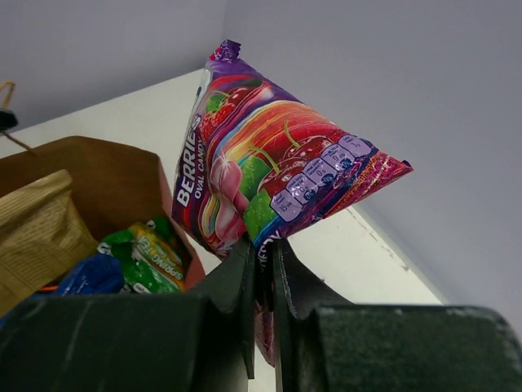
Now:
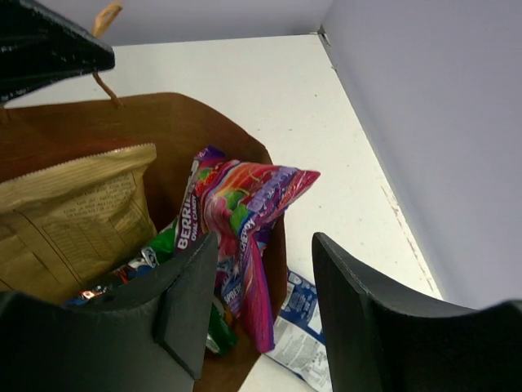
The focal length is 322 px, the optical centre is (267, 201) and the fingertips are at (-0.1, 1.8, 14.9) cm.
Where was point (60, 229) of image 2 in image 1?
[15, 257]
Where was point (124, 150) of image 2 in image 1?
[43, 179]
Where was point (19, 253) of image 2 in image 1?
out of view
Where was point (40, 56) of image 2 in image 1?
out of view
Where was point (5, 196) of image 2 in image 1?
out of view
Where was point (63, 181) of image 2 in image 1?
[1, 212]
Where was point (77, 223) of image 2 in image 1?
[26, 248]
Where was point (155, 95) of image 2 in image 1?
[61, 141]
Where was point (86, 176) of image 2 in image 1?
[20, 205]
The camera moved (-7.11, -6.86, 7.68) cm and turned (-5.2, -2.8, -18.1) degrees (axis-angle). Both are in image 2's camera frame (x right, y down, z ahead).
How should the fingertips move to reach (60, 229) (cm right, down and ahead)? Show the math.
Same point in image 1: (15, 257)
Lens distortion: small
Corrected for the turn = (15, 257) rotated by (5.2, 2.8, 18.1) degrees = (39, 151)
Parallax in y = 151 - 229 = -78 px
Pixels from centre = 151 - 201 = -50 px
Depth = (focal length * move down - pixels from centre * move ahead) / parallax = (322 * (-6.86) - (-50) * 7.68) / (-78) = (-2208.92 - (-384)) / (-78) = -1824.92 / (-78) = 23.4 cm
Right of the camera ≈ -15.2 cm
Down from the camera ≈ 2.1 cm
Offset = (right, down, depth) - fingertips = (-15.2, 2.1, 23.4) - (-0.1, 1.8, 14.9) = (-15.1, 0.3, 8.5) cm
Would closing now pinch that exact spot? no
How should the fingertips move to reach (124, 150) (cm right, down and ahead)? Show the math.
Same point in image 1: (43, 179)
Lens distortion: small
Corrected for the turn = (43, 179) rotated by (5.2, 2.8, 18.1) degrees = (83, 85)
Parallax in y = 85 - 150 = -65 px
Pixels from centre = 85 - 201 = -116 px
Depth = (focal length * move down - pixels from centre * move ahead) / parallax = (322 * (-6.86) - (-116) * 7.68) / (-65) = (-2208.92 - (-890.88)) / (-65) = -1318.04 / (-65) = 20.3 cm
Right of the camera = (x - centre x) * depth / focal length = (124 - 267) * 20.3 / 322 = -9.0 cm
Down from the camera = (y - centre y) * depth / focal length = (150 - 201) * 20.3 / 322 = -3.2 cm
Offset = (right, down, depth) - fingertips = (-9.0, -3.2, 20.3) - (-0.1, 1.8, 14.9) = (-8.9, -5.0, 5.4) cm
Would closing now pinch that exact spot? no
